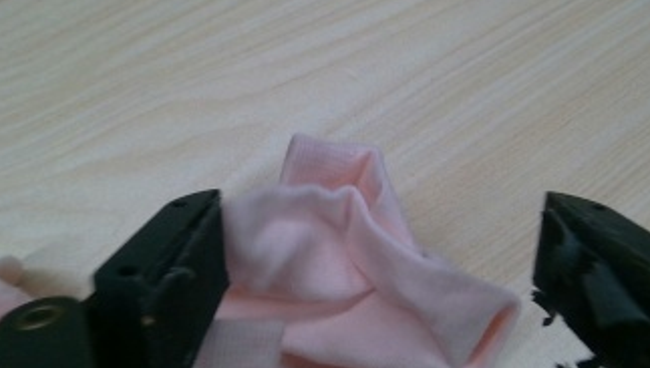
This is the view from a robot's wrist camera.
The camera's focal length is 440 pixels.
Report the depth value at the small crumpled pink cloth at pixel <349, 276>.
Depth: 12.6 cm.
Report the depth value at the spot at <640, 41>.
Depth: 18.8 cm.
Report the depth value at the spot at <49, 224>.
Depth: 14.4 cm.
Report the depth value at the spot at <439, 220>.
Depth: 15.0 cm.
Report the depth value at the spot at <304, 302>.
Depth: 12.4 cm.
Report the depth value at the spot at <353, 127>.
Depth: 16.4 cm.
